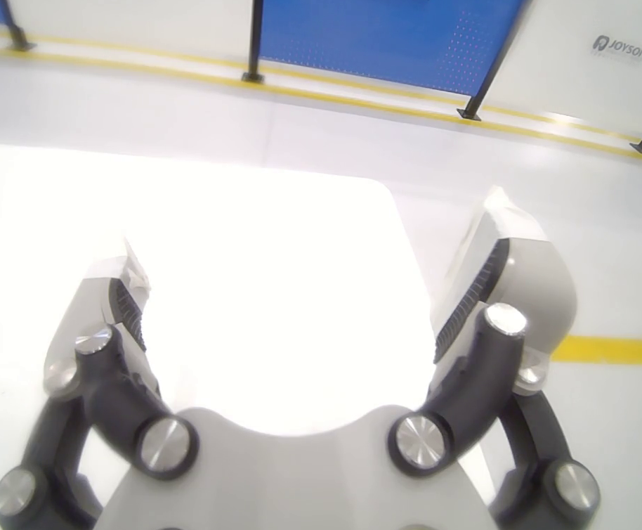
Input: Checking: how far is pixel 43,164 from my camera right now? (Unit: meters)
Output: approx. 0.375 meters
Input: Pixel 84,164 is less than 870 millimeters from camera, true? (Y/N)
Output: Y
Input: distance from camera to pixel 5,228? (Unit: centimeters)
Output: approx. 31.3 centimeters
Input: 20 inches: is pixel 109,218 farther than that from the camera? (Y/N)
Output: N
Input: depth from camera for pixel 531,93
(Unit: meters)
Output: approx. 2.089 meters
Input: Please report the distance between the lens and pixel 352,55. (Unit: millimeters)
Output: approx. 1885 millimeters
